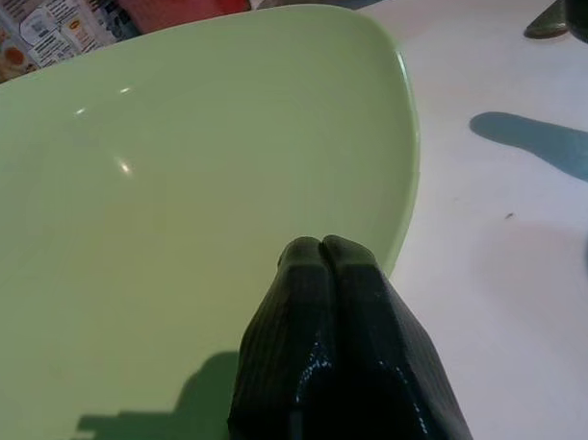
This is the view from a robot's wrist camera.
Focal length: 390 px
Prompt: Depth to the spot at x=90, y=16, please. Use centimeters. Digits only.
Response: 33.7

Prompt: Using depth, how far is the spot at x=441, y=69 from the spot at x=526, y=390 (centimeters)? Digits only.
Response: 14.7

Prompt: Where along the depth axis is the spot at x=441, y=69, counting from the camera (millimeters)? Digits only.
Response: 184

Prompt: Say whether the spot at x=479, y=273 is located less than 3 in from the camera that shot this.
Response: No

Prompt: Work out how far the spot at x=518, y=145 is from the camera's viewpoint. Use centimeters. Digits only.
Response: 14.0

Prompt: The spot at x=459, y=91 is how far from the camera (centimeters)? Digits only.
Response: 17.0

